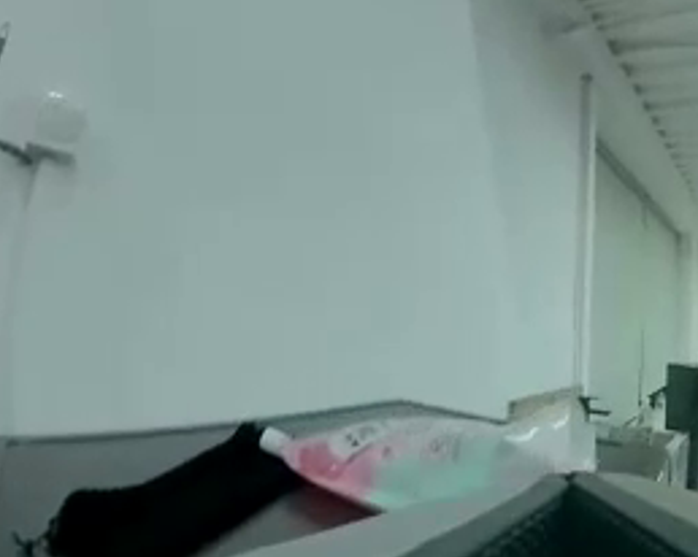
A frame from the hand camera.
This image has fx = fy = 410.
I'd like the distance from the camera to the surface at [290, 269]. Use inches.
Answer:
37 inches
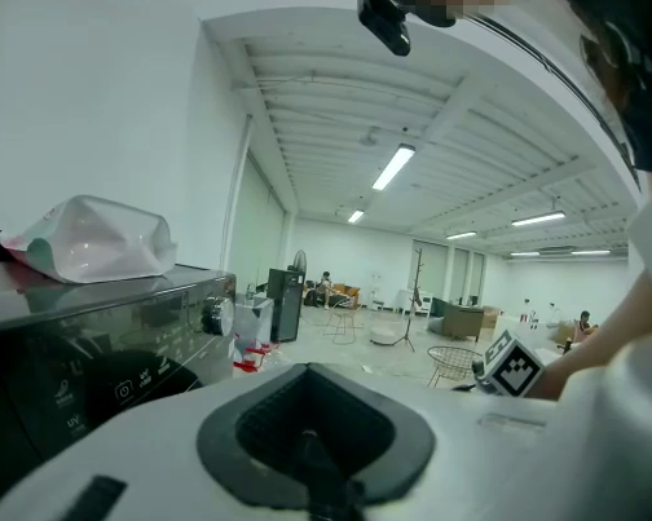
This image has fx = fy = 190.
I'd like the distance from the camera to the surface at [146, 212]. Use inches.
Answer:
7 inches
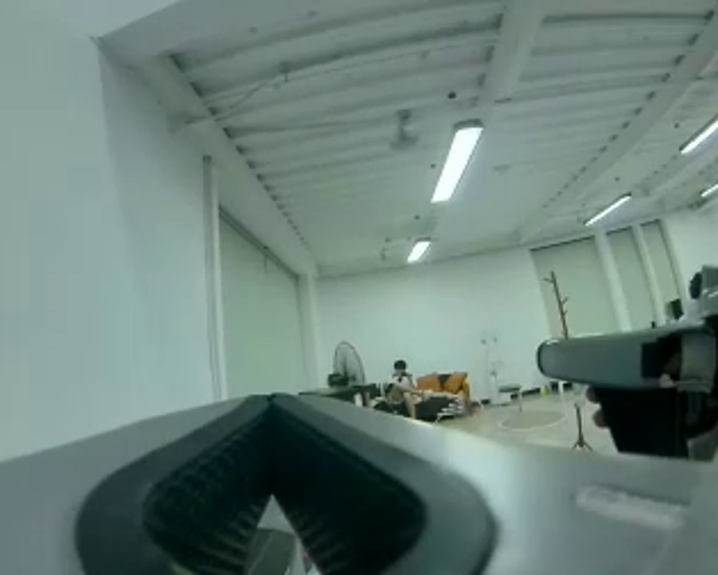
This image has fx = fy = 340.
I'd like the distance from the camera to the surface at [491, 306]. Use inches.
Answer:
224 inches
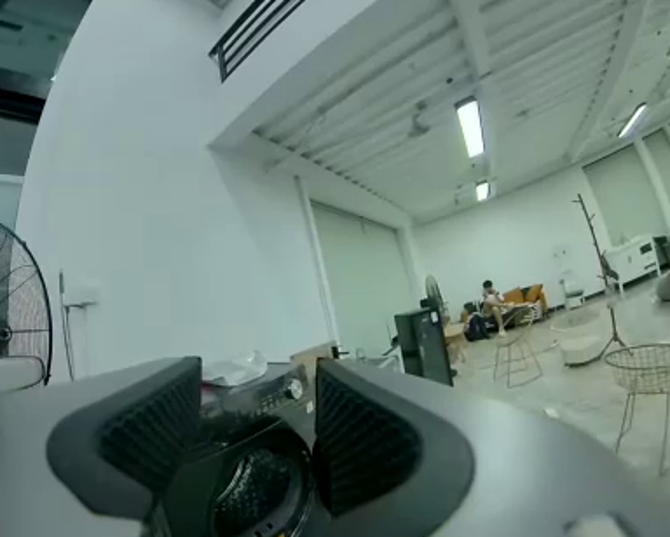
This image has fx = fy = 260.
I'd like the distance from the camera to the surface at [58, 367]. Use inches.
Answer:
27 inches
